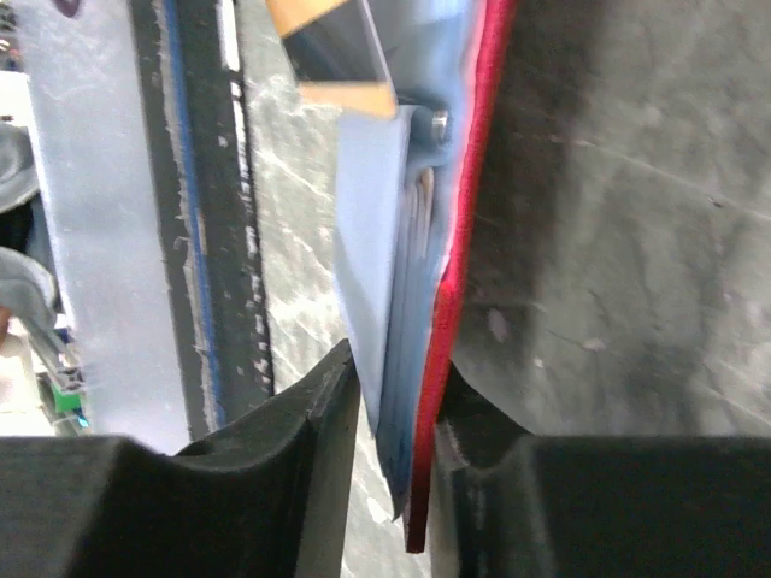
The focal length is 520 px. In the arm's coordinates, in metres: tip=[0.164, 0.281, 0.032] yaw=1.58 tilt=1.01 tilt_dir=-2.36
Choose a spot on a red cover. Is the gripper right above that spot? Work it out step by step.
Red cover: pixel (487, 87)
Going straight down, the gripper lands at: (439, 337)
Error right in the picture: about 0.048 m
Error up in the picture: about 0.064 m
Picture right, in the arm's axes = (cos(yaw), sin(yaw)) = (cos(1.58), sin(1.58)) = (-0.009, 1.000)
Picture up, in the arm's axes = (-sin(yaw), cos(yaw)) = (-1.000, -0.009)
Move = error right * picture right + error up * picture up = 0.048 * (-0.009, 1.000) + 0.064 * (-1.000, -0.009) = (-0.064, 0.047) m
New position = tip + move = (0.164, 0.281) + (-0.064, 0.047) = (0.100, 0.328) m
Distance to move = sqrt((-0.064)^2 + 0.047^2) = 0.079 m
Lined up (within 0.02 m)? 0.079 >= 0.02, so no
